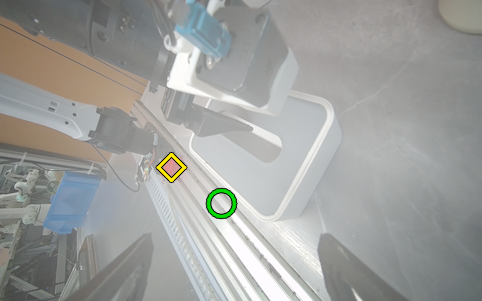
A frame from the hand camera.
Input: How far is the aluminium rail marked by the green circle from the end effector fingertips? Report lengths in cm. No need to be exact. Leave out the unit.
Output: 19
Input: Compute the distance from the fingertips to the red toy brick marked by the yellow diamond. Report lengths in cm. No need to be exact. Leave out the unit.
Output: 30
